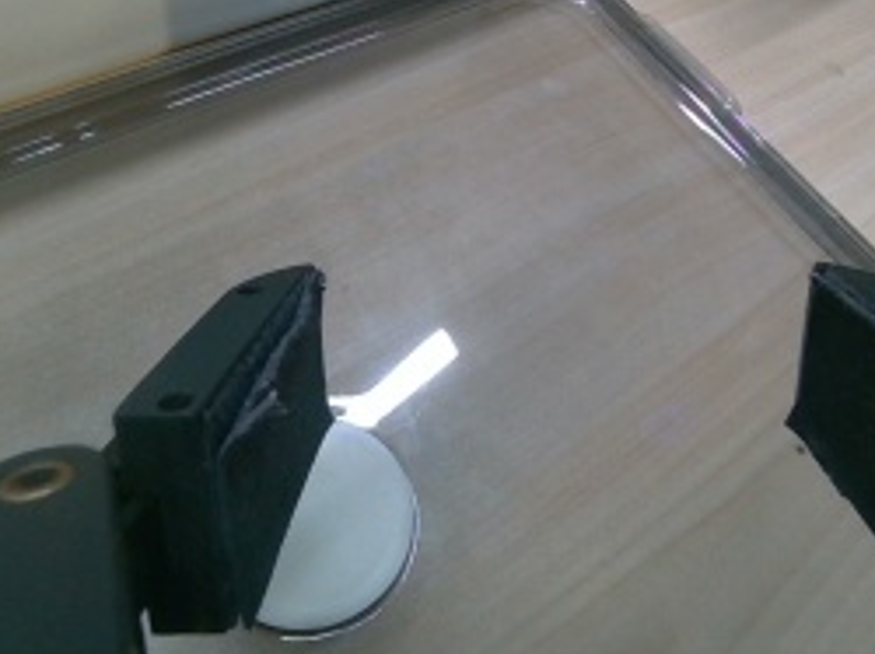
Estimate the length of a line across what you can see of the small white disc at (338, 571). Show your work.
Real span ≈ 3.3 cm
Opposite edges: (314, 638), (385, 448)
Span in the image = √((385 - 314)² + (638 - 448)²) = 203 px
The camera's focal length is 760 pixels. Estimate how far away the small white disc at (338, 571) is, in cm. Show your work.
Distance from the camera = focal length × real span / span in the image = 760 × 3.3 / 203 = 12.4 cm
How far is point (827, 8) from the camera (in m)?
0.26
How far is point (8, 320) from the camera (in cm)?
13.7
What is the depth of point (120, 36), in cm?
15.9
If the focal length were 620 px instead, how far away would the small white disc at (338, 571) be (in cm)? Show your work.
Distance from the camera = focal length × real span / span in the image = 620 × 3.3 / 203 = 10.1 cm
